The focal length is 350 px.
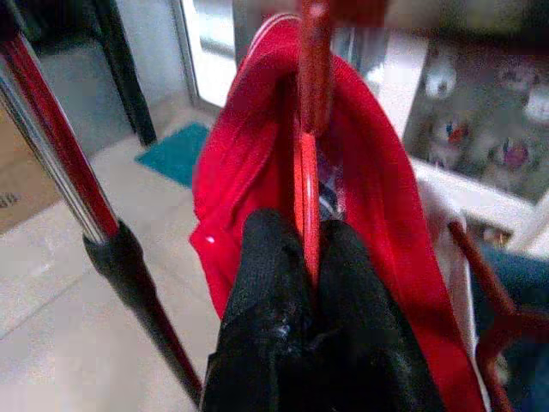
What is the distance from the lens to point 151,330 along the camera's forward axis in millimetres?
286

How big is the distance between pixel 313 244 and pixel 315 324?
0.059 feet

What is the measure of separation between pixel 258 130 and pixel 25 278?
1.186 metres

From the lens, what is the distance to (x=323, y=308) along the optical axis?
6.4 cm

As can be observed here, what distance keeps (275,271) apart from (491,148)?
0.695 meters

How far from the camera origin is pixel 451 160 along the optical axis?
68.2cm

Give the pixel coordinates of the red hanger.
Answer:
(308,172)

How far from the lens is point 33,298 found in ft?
3.184

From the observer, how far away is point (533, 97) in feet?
1.764

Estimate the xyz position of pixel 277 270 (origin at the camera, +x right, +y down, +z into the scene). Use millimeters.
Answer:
(0, 13, 65)

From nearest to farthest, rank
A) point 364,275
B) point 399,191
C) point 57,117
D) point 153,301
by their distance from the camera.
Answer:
point 364,275, point 399,191, point 57,117, point 153,301

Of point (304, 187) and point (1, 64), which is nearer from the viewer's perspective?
point (304, 187)

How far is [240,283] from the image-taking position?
0.066 metres

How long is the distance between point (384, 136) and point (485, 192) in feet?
1.963

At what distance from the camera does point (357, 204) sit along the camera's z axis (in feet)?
0.396

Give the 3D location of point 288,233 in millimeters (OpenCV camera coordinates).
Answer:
(3, 7, 77)

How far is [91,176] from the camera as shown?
191mm

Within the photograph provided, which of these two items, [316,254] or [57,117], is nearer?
[316,254]
